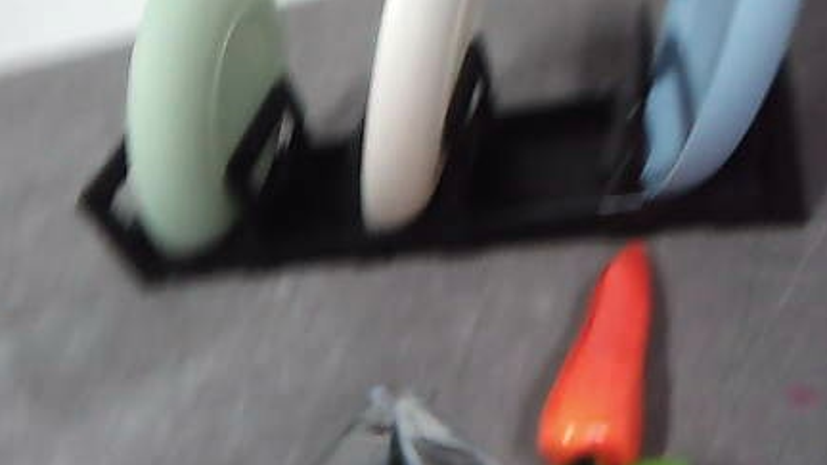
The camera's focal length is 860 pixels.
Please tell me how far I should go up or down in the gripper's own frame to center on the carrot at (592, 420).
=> The gripper should go 0.106 metres down.
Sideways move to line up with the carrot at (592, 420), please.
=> Just about 0.075 metres to the right.
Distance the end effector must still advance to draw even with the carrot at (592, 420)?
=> Roughly 0.168 metres ahead of the tips.
